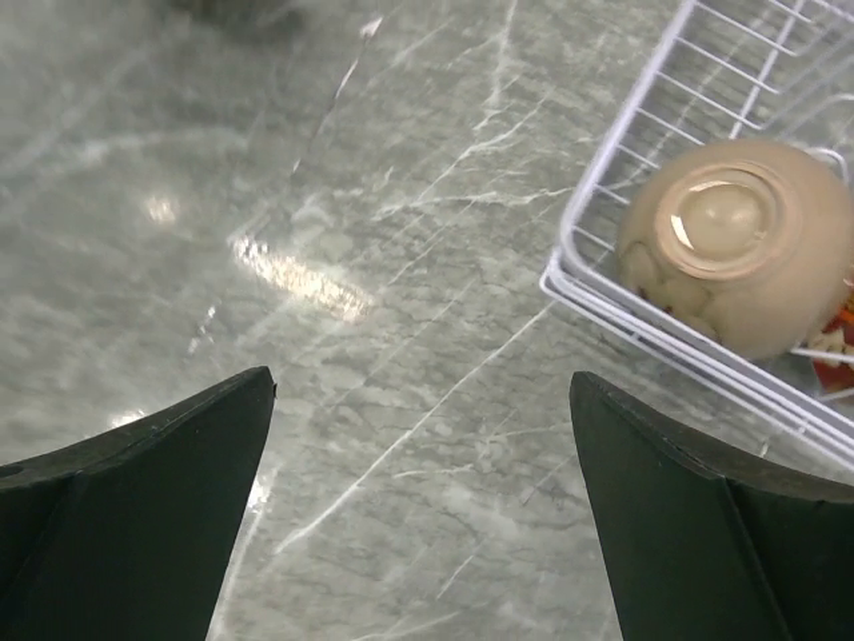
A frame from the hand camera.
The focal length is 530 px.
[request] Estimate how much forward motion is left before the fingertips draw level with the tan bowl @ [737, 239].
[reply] roughly 3.4 inches
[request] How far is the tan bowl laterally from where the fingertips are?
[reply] 5.2 inches right
